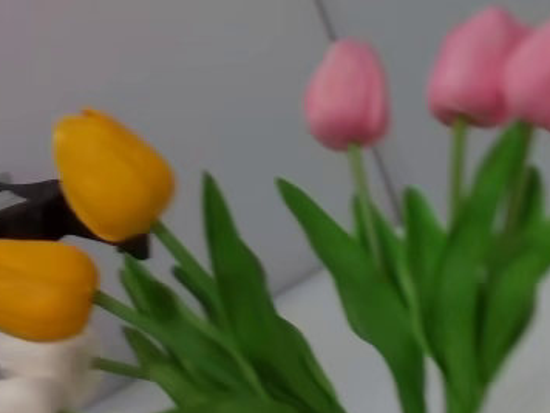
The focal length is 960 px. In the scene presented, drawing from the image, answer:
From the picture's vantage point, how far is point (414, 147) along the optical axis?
866 millimetres

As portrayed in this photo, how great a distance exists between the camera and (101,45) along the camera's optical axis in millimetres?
807

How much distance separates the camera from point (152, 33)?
0.822 meters

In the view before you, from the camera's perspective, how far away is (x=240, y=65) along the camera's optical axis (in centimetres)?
86.2

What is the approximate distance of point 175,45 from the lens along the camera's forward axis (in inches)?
32.78

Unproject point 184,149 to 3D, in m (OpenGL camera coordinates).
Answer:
(-0.081, 0.052, -0.861)

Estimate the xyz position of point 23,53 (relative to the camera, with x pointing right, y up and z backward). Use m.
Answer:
(-0.208, 0.127, -0.783)

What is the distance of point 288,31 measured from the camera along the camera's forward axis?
0.872 metres

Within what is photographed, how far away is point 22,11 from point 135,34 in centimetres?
9.8

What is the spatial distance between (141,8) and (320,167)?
0.764ft

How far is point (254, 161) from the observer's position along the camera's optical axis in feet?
2.924

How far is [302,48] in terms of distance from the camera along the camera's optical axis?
88.2 centimetres

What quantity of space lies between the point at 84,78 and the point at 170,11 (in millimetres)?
95

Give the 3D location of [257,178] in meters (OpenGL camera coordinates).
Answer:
(-0.017, 0.026, -0.897)

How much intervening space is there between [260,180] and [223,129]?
64mm

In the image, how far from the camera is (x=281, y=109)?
2.915 feet
